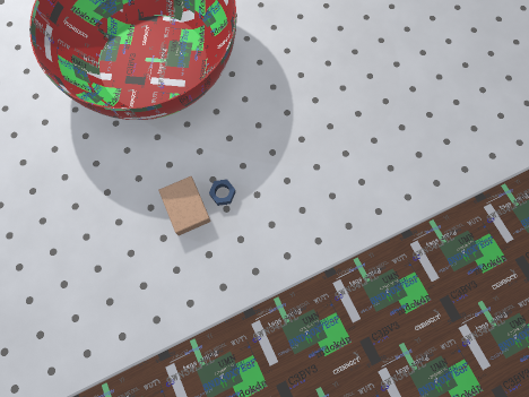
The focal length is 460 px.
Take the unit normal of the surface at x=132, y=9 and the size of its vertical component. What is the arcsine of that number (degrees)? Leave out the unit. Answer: 42
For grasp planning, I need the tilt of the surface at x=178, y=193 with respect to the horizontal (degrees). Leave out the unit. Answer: 0
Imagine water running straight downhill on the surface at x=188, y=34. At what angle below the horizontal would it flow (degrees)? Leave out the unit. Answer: 1
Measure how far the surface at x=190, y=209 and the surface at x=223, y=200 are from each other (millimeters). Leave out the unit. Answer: 37
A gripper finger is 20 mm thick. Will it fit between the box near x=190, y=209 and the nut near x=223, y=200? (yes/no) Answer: No
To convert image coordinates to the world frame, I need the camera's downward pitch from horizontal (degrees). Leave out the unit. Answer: 76
